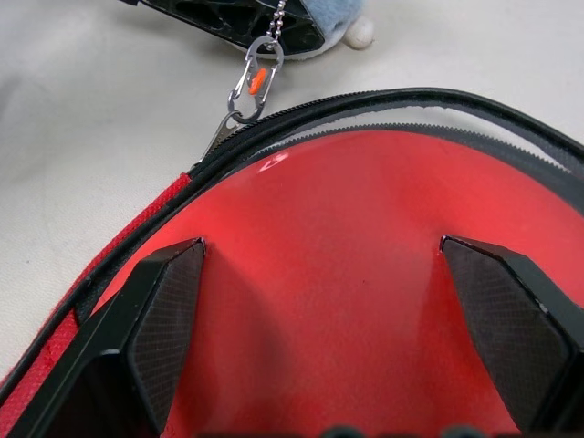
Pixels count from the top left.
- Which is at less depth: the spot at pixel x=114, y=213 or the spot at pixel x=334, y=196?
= spot at pixel x=334, y=196
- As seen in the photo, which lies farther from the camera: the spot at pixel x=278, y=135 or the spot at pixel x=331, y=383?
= spot at pixel x=278, y=135
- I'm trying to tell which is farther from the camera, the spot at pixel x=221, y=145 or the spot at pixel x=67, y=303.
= spot at pixel x=221, y=145
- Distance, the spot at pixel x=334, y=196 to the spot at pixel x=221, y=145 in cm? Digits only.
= 4.2
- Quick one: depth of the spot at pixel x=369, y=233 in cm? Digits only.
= 10.7
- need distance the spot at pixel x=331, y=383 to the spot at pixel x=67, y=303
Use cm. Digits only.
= 7.5
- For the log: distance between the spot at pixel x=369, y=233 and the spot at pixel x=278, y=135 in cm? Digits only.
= 4.8
